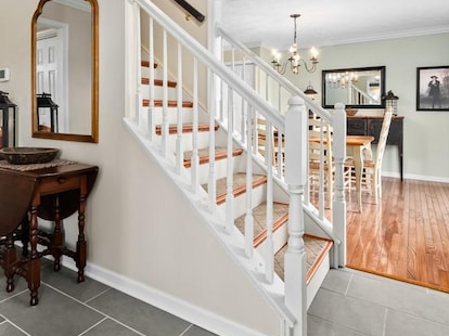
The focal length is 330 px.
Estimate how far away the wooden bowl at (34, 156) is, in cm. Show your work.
Edges: (0, 153), (60, 153)
True span ≈ 36.9 cm
Span in the image = 60 - 0 = 60 px
Depth = focal length × true span / span in the image = 330 × 36.9 / 60 = 202.9 cm
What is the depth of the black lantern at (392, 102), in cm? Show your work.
Edges: (393, 92), (391, 113)
True span ≈ 34.6 cm
Span in the image = √((393 - 391)² + (113 - 92)²) = 21 px
Depth = focal length × true span / span in the image = 330 × 34.6 / 21 = 543.7 cm
